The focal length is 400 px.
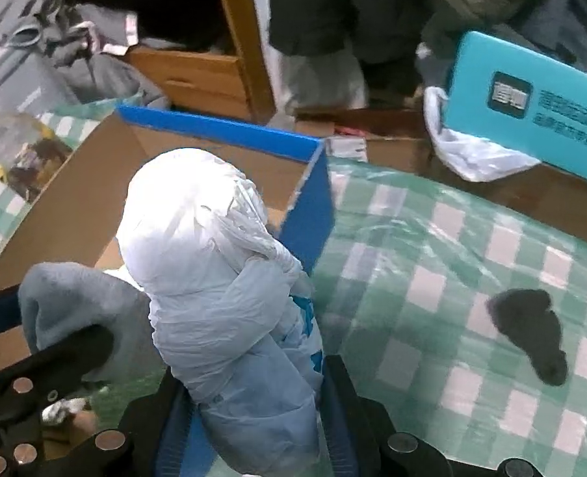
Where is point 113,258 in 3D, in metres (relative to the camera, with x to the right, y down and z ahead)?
(-0.191, 0.019, 0.397)

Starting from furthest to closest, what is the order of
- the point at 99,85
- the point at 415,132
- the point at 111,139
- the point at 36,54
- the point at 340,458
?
the point at 99,85 → the point at 415,132 → the point at 36,54 → the point at 111,139 → the point at 340,458

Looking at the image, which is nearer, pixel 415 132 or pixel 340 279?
pixel 340 279

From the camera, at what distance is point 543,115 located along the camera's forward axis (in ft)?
1.354

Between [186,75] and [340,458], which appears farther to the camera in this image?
[186,75]

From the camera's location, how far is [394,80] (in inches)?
32.60

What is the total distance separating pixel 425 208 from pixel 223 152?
0.629 ft

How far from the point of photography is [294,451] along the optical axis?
102 millimetres

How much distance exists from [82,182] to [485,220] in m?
0.389

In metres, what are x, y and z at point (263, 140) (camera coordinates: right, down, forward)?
(-0.023, -0.078, 0.309)

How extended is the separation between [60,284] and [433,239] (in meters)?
0.306

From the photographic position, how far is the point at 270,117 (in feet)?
3.165

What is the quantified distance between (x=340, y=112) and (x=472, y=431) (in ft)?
2.273

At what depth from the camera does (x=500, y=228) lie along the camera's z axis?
13.59 inches

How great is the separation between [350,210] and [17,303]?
11.85 inches

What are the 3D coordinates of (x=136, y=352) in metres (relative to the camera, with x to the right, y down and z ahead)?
(-0.071, 0.051, 0.167)

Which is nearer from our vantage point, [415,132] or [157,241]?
[157,241]

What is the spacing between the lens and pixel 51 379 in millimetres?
112

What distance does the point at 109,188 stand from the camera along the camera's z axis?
0.388 m

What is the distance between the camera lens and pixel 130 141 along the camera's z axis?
0.393 m

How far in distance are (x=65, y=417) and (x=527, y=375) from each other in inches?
16.21

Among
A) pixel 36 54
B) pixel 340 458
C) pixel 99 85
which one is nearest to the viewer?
pixel 340 458

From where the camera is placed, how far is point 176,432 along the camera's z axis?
85 mm
